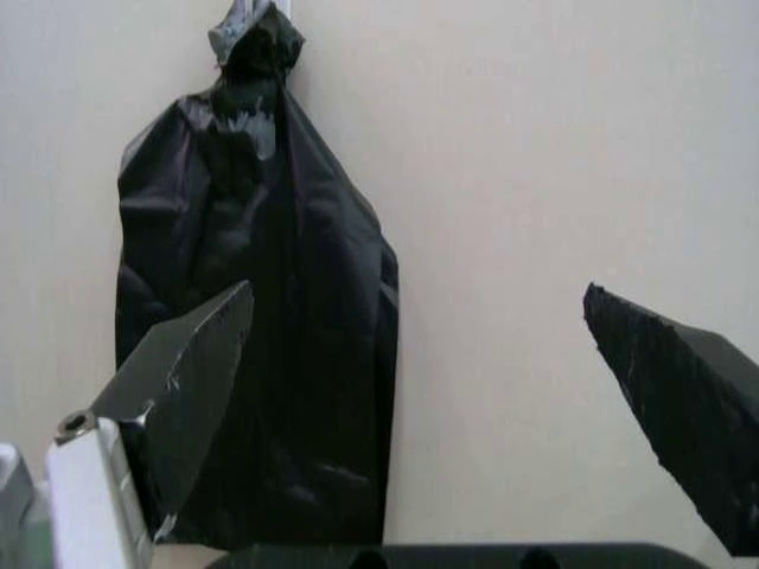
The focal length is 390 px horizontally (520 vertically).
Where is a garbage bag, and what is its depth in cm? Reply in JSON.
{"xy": [235, 195], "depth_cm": 36.9}
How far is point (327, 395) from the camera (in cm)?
36.0
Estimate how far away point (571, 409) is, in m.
0.370
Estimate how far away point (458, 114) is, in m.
0.359
